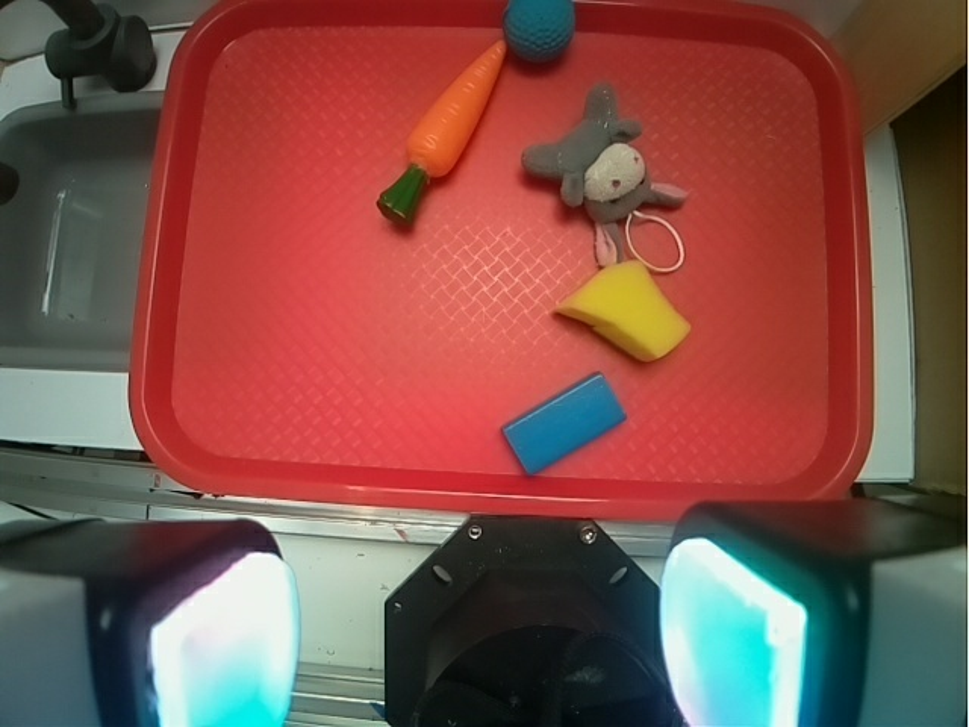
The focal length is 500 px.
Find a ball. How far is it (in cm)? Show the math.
Location: (539, 26)
Edge pixels: (504, 31), (574, 31)
Apparent size = 574 - 504 = 70 px
True size ≈ 3.9 cm
Distance from the camera = focal length × true size / apparent size = 500 × 3.9 / 70 = 27.9 cm
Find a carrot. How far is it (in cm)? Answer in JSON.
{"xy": [448, 124], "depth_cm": 26.8}
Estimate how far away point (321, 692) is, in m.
0.275
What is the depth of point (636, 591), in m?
0.250
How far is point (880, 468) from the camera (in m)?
0.270
